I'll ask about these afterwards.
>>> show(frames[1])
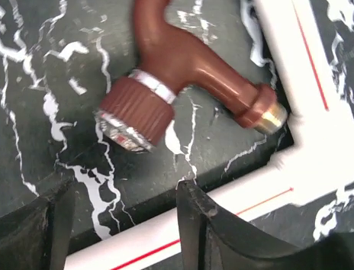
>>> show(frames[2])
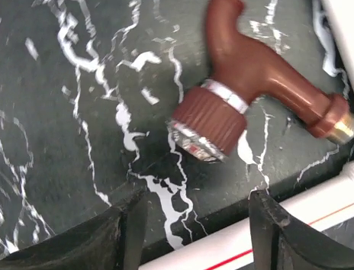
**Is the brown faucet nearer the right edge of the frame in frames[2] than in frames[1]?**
yes

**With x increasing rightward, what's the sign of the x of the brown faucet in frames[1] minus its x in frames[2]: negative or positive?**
negative

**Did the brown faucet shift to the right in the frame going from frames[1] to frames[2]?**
yes

